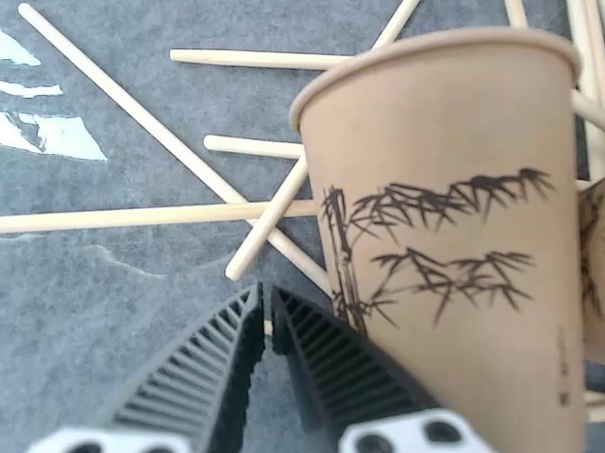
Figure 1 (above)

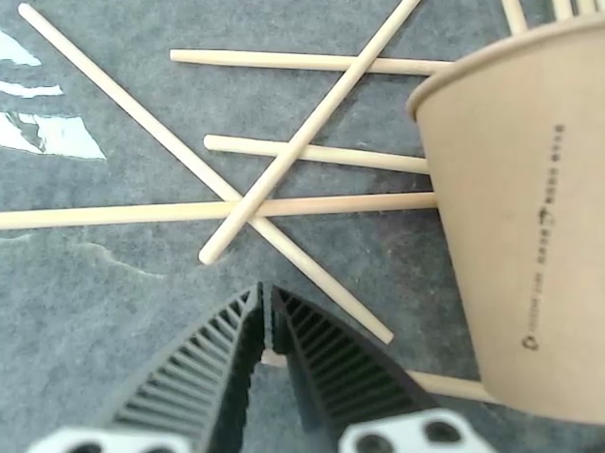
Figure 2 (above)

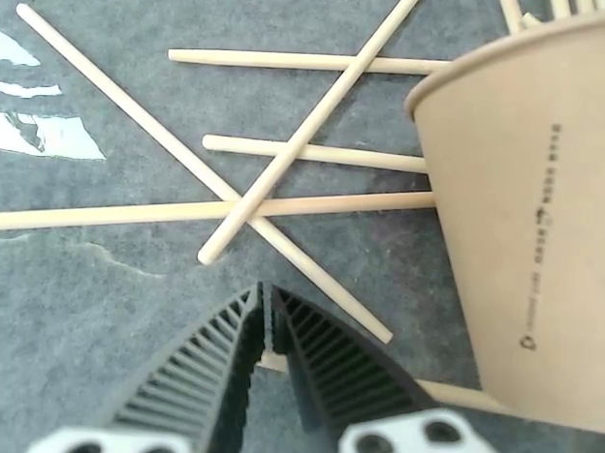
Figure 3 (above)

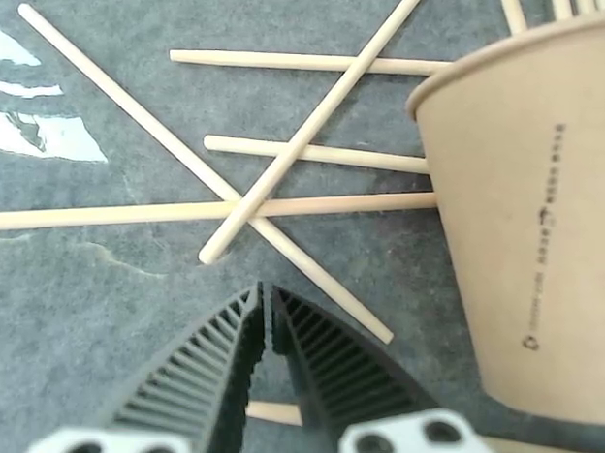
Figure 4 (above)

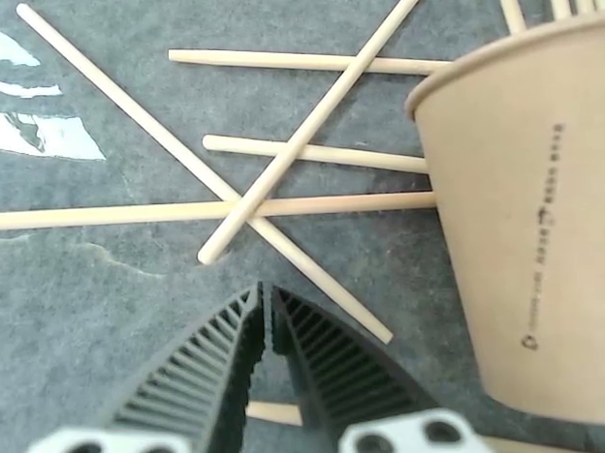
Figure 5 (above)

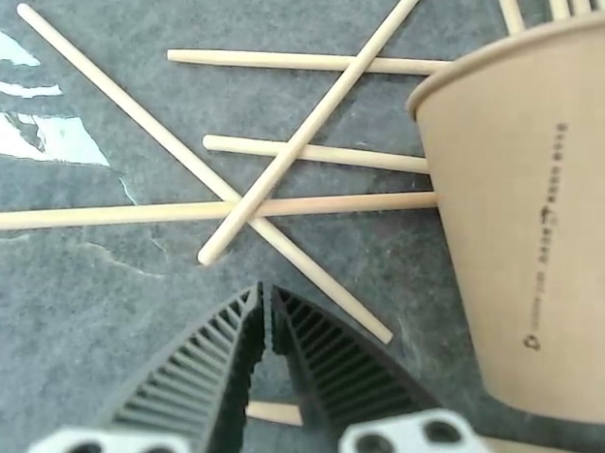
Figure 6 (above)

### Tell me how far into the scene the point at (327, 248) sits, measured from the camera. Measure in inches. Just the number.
6.2

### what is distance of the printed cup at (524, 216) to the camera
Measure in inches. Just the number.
3.8

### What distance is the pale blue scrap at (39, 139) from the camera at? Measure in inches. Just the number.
6.6

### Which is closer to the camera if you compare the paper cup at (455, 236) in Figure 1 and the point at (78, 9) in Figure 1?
paper cup at (455, 236) in Figure 1

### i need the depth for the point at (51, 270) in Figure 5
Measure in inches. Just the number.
6.1

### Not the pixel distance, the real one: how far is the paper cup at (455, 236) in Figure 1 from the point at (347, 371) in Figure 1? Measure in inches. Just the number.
1.4

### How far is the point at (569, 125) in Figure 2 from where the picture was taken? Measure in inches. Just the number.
3.4

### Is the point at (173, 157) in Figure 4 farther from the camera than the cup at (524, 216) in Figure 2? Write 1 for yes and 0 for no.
1

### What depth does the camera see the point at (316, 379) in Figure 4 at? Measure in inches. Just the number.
3.4

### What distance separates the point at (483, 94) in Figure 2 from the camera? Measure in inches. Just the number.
3.7

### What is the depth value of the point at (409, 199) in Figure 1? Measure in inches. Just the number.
3.6

